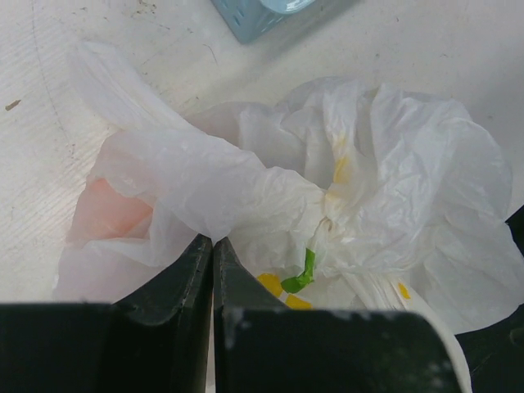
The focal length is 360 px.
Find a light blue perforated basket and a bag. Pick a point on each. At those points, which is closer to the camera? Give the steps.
Light blue perforated basket: at (248, 18), depth ≈ 24.0 cm
Bag: at (349, 180), depth ≈ 15.0 cm
Depths: 15.0 < 24.0
Answer: bag
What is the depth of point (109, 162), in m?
0.180
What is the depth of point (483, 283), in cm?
17.7
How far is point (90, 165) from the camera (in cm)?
27.5
